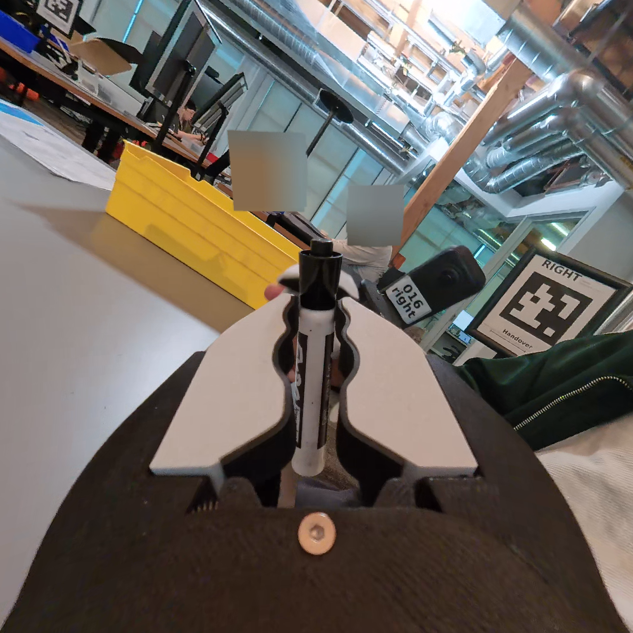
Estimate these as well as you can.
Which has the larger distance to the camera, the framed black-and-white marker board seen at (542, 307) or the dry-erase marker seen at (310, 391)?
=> The framed black-and-white marker board.
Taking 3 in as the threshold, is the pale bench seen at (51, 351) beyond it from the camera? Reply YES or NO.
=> YES.
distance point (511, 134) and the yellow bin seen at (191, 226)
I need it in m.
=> 3.418 m.
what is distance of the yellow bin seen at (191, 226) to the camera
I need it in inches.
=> 17.8 in.
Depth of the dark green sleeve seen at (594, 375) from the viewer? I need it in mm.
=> 337 mm.
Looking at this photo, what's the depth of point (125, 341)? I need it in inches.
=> 9.8 in.
